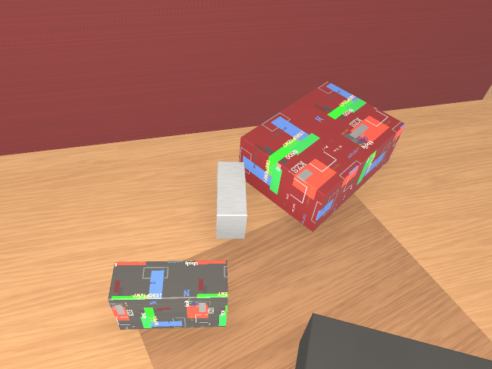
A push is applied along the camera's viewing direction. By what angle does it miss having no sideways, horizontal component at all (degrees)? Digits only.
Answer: 42
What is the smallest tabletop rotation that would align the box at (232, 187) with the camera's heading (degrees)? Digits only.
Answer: 7
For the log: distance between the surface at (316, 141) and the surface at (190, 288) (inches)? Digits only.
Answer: 9.2
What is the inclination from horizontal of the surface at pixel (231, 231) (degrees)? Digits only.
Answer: 90
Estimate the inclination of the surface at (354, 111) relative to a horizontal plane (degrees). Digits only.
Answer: 0
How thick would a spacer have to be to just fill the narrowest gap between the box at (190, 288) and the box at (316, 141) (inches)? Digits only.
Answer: 5.0
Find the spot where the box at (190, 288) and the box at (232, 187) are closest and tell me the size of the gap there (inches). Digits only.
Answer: 2.6
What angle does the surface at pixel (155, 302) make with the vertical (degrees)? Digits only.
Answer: 1
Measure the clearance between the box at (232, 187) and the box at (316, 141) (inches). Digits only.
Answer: 0.4
